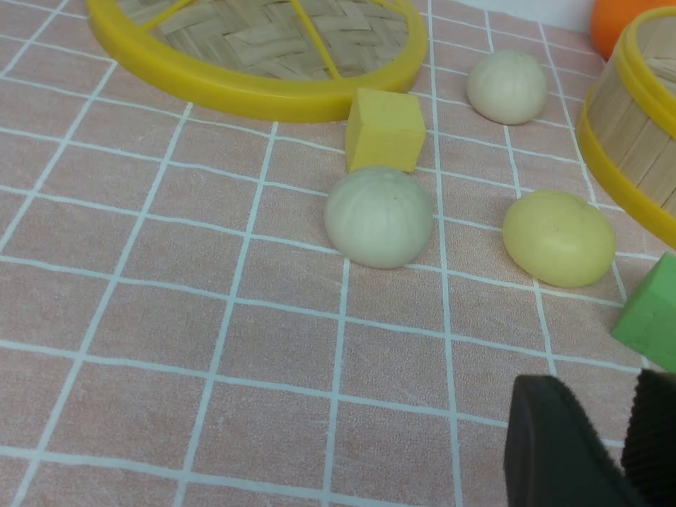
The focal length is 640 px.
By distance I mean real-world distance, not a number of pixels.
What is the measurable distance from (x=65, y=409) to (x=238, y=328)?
72 mm

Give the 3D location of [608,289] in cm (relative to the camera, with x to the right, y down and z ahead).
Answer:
(14.3, 1.9, 33.6)

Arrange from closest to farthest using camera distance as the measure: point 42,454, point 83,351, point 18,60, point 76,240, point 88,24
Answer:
point 42,454
point 83,351
point 76,240
point 18,60
point 88,24

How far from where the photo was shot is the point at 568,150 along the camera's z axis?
1.388 feet

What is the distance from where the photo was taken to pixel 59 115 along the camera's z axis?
337 mm

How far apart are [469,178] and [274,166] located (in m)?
0.117

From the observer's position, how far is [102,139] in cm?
33.1

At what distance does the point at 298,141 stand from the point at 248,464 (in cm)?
19.5

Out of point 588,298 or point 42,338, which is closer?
point 42,338

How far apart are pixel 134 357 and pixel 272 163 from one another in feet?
0.459

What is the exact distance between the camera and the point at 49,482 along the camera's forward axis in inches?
8.29

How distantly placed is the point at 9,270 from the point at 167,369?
79mm

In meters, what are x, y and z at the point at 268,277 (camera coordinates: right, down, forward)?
(-0.032, 0.011, 0.292)

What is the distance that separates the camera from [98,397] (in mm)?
235

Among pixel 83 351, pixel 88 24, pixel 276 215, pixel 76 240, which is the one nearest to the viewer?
pixel 83 351

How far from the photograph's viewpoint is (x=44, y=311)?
255 millimetres

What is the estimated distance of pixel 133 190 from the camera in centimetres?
31.1

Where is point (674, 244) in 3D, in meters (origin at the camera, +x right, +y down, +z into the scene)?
(0.195, -0.005, 0.367)

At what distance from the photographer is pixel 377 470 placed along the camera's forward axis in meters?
0.238

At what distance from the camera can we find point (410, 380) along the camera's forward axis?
0.885 feet

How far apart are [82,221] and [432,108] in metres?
0.236

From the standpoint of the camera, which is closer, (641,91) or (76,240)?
(76,240)

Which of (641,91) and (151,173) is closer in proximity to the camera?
(151,173)
